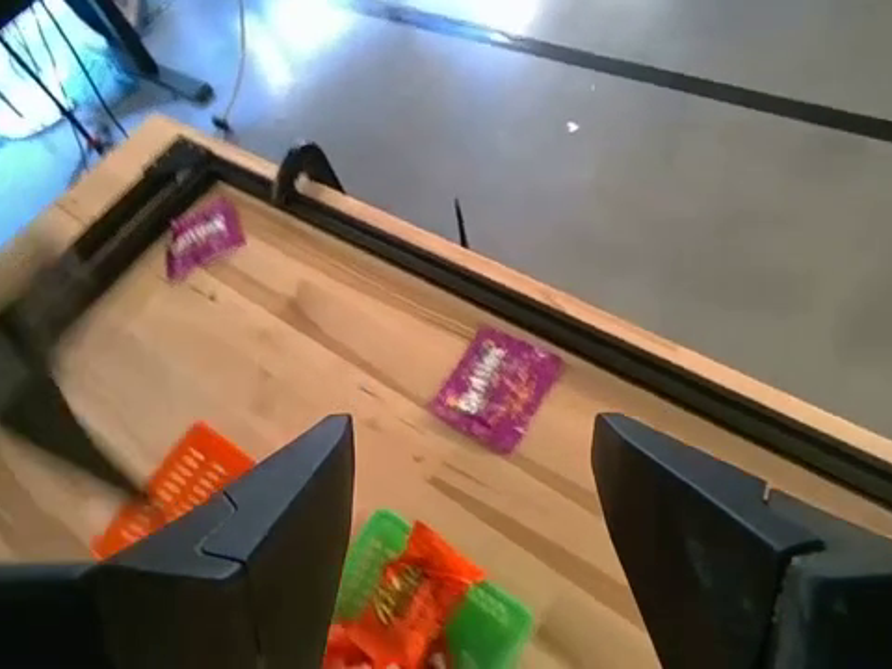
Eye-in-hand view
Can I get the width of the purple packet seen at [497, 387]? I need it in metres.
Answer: ~0.069 m.
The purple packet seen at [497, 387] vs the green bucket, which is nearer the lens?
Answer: The green bucket.
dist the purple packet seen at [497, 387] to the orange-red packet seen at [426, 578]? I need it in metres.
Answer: ~0.158 m.
